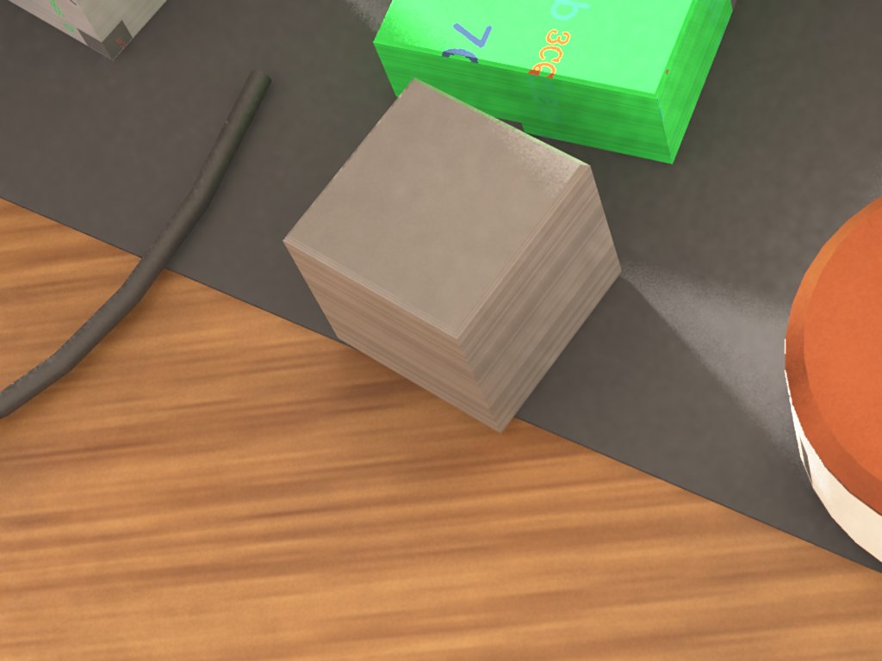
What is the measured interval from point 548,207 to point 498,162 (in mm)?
16

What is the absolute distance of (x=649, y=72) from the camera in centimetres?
45.8

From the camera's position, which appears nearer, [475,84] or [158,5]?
[475,84]

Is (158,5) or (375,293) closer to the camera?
(375,293)

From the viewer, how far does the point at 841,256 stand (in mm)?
418

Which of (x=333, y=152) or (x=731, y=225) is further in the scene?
(x=333, y=152)

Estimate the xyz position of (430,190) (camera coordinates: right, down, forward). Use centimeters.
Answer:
(-0.2, -2.9, 43.3)

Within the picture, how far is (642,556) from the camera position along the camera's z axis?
1.431ft

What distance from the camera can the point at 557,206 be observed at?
42.6 cm

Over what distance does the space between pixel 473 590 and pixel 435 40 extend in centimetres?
12.7

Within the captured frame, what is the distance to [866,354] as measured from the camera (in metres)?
0.407

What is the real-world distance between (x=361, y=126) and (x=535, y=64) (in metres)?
0.056

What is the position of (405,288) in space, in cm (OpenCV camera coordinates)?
(-0.7, -0.9, 42.4)

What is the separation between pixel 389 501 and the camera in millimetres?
456

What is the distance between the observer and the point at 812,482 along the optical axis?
1.396 ft

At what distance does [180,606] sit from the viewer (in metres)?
0.455

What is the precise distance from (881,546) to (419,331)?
0.102 metres
